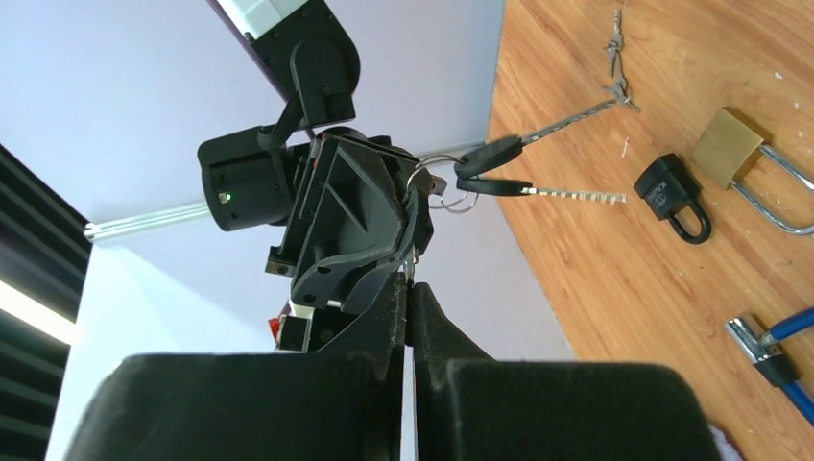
**Would the left arm have the shorter reach to the brass padlock located at x=730, y=146, if arms stood at the photo's left and right edges?**
no

**Say the black padlock located at x=665, y=186 is blown leftward. Does it drift toward the middle or the edge of the image?**
the middle

**In an unaltered print of this photo, which half, left or right, should you tell a friend to check for the black padlock located at x=665, y=186?**
right

